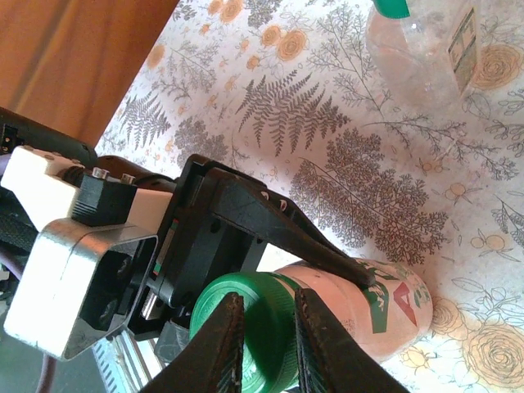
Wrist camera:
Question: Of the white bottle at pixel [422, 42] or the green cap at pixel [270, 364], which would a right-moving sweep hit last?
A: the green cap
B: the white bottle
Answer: B

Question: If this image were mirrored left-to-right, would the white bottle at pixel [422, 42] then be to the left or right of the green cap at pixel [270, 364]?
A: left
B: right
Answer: A

